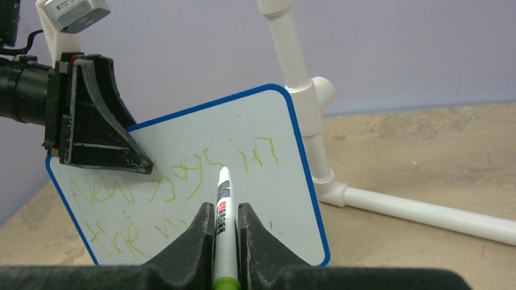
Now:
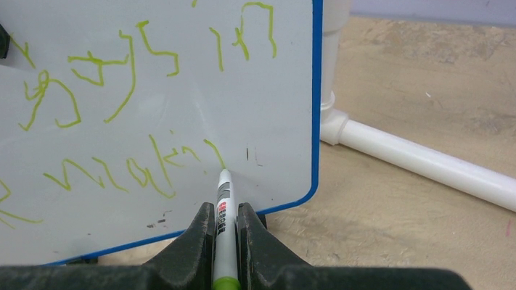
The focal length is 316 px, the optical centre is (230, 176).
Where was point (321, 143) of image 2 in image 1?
[334, 206]
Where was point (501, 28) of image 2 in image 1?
[471, 107]
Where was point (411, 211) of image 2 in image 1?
[404, 246]
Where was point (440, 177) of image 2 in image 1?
[420, 219]
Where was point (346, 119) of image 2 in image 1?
[346, 187]
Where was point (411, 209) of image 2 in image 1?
[403, 245]
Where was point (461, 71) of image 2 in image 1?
[440, 142]
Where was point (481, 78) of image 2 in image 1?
[457, 145]
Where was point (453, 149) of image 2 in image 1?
[436, 199]
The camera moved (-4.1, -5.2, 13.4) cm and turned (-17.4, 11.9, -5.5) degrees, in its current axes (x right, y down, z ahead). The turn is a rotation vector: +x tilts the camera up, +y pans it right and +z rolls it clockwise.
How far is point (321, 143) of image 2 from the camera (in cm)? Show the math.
In image 1: (334, 206)
Lens distortion: small
Corrected for the turn = (334, 206) rotated by (17.4, -11.9, 5.5) degrees = (267, 116)
Disparity in x = 267 - 321 = -54 px
Pixels from centre = 267 - 230 = 37 px
Depth = (focal length * move right - pixels from centre * move ahead) / disparity = (316 * (-4.1) - 37 * 13.4) / (-54) = (-1295.6 - 495.8) / (-54) = -1791.4 / (-54) = 33.2 cm
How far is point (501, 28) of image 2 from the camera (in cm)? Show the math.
In image 1: (471, 107)
Lens distortion: small
Corrected for the turn = (471, 107) rotated by (17.4, -11.9, 5.5) degrees = (407, 34)
Disparity in x = 407 - 501 = -94 px
Pixels from centre = 407 - 230 = 177 px
Depth = (focal length * move right - pixels from centre * move ahead) / disparity = (316 * (-4.1) - 177 * 13.4) / (-94) = (-1295.6 - 2371.8) / (-94) = -3667.4 / (-94) = 39.0 cm
